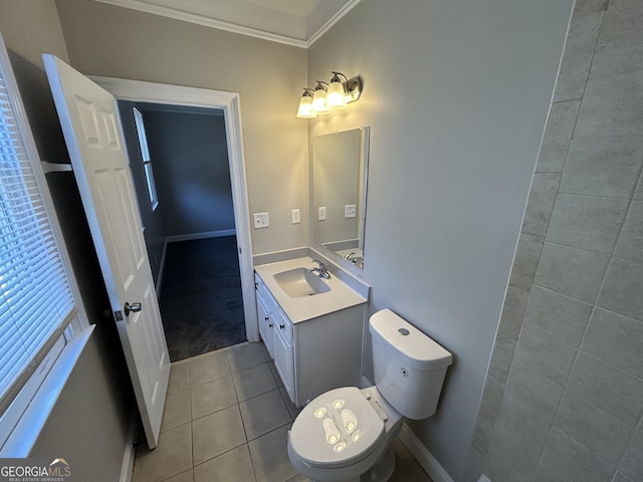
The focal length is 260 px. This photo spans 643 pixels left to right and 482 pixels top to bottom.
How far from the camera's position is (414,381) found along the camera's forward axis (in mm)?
1155

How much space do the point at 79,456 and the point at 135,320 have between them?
587mm

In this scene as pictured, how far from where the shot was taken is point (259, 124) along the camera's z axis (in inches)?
75.2

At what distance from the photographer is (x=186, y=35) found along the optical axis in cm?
160

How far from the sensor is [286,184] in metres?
2.12

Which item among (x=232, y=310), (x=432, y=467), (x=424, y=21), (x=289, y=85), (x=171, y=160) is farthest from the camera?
(x=171, y=160)

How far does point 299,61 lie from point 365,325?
1.97m

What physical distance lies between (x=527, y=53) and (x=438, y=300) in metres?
0.93

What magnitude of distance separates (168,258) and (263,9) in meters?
4.00

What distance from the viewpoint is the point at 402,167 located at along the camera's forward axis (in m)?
1.27

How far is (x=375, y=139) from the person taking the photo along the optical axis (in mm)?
1404

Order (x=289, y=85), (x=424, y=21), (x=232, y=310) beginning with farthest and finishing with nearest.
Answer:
1. (x=232, y=310)
2. (x=289, y=85)
3. (x=424, y=21)

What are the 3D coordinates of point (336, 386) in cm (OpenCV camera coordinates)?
(10, 99, 176)

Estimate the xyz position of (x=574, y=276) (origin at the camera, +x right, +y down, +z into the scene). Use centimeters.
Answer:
(70, 10, 72)

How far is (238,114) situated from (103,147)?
847mm

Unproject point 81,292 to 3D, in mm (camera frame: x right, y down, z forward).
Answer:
(-1083, 234, 1165)

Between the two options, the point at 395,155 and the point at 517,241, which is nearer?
the point at 517,241

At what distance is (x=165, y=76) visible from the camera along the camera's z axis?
63.5 inches

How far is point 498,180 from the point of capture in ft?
2.92

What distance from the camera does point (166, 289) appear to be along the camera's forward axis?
335 cm

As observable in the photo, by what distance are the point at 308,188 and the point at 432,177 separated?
4.08 ft

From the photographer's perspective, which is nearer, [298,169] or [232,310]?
[298,169]

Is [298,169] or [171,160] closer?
[298,169]
